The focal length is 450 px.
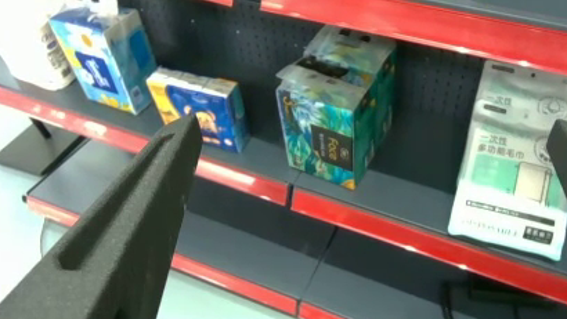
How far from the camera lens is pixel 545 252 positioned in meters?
0.63

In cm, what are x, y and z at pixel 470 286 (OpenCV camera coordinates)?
(41.8, 28.4, 97.0)

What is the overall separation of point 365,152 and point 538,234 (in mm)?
291

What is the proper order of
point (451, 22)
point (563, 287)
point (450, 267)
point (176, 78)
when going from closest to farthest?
point (451, 22)
point (563, 287)
point (176, 78)
point (450, 267)

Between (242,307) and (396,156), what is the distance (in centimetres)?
53.1

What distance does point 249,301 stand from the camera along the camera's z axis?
1.08 meters

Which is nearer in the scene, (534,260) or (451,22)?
(451,22)

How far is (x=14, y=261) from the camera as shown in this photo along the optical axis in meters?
1.22

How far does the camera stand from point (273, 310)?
1059 millimetres

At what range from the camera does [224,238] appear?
1.09 metres

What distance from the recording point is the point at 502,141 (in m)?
0.67

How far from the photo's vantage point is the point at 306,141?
28.54 inches

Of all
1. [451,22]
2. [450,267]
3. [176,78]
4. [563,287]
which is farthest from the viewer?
[450,267]

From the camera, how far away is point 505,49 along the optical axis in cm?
41.8

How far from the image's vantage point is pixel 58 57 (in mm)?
932

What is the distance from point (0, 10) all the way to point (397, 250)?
928mm

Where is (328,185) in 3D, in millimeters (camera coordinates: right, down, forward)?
(78, 44, 764)

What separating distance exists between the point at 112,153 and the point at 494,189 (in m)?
1.00

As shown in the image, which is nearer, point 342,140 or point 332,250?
point 342,140

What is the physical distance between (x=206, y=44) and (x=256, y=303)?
0.59 meters

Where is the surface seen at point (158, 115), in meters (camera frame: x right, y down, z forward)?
(-0.232, -0.085, 0.894)

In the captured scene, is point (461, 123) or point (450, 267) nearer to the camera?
point (461, 123)

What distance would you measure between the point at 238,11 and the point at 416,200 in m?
0.48
